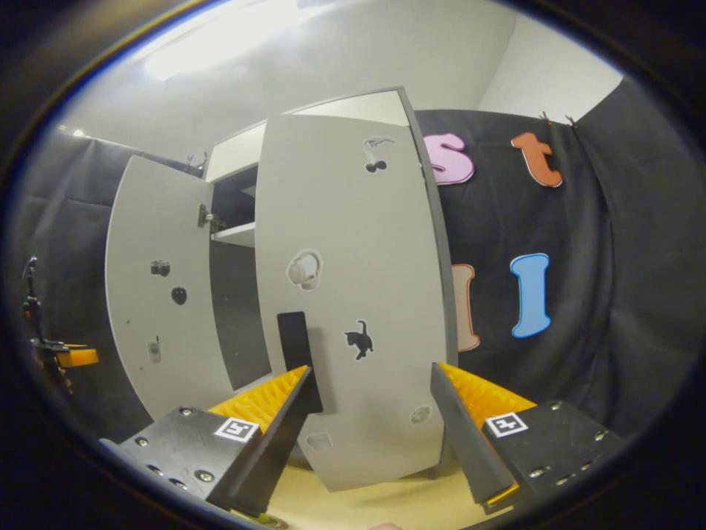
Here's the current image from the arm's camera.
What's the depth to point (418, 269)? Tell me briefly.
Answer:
Somewhere near 31.3 cm.
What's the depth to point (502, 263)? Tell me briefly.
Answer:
Somewhere near 63.2 cm.
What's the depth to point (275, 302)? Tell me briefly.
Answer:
Somewhere near 25.1 cm.
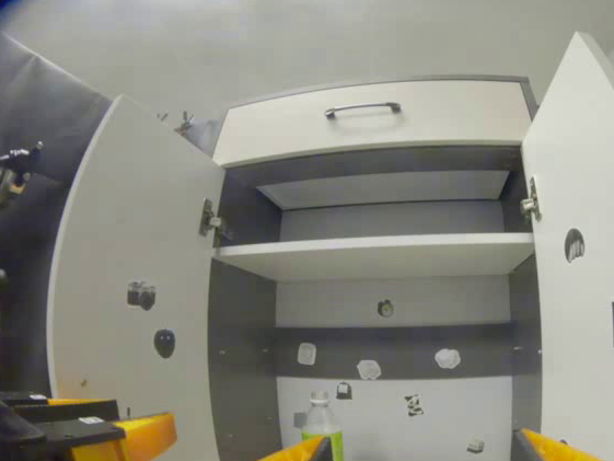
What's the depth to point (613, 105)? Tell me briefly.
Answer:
Somewhere near 17.5 cm.
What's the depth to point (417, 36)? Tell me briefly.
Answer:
Somewhere near 178.1 cm.
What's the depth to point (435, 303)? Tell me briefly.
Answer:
Somewhere near 63.7 cm.
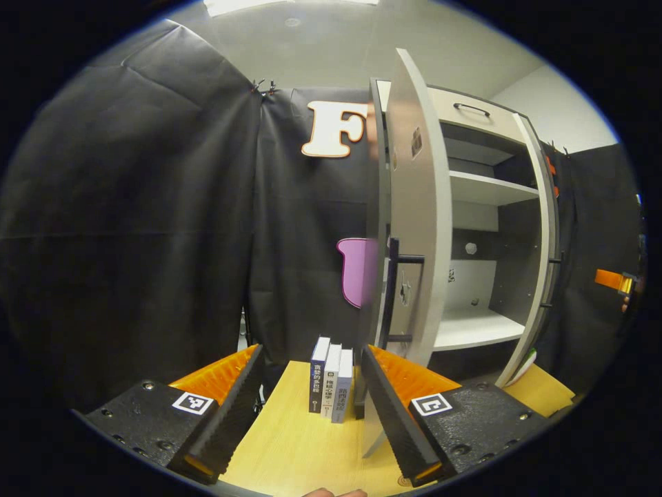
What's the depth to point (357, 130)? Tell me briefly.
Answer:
Somewhere near 72.8 cm.
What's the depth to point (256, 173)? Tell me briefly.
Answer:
Somewhere near 72.7 cm.
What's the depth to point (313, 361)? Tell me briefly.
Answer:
Somewhere near 49.7 cm.
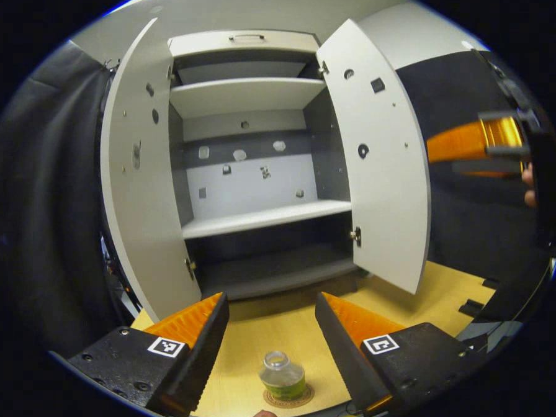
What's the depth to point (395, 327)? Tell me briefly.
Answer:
Somewhere near 8.0 cm.
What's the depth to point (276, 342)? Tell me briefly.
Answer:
Somewhere near 39.8 cm.
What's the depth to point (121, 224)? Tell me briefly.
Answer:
Somewhere near 18.4 cm.
